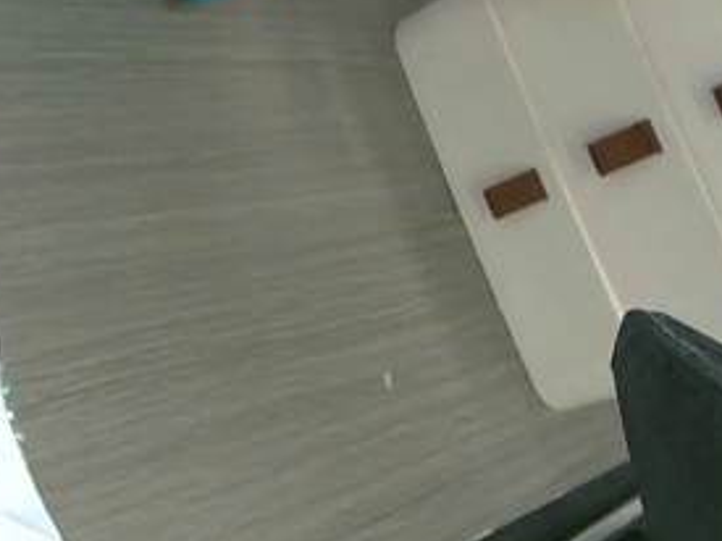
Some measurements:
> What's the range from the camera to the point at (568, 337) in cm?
62.7 centimetres
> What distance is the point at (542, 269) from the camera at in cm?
62.5 centimetres
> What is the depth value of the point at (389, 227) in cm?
59.9 centimetres
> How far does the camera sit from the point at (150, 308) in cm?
46.6 centimetres
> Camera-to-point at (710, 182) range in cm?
54.8 centimetres
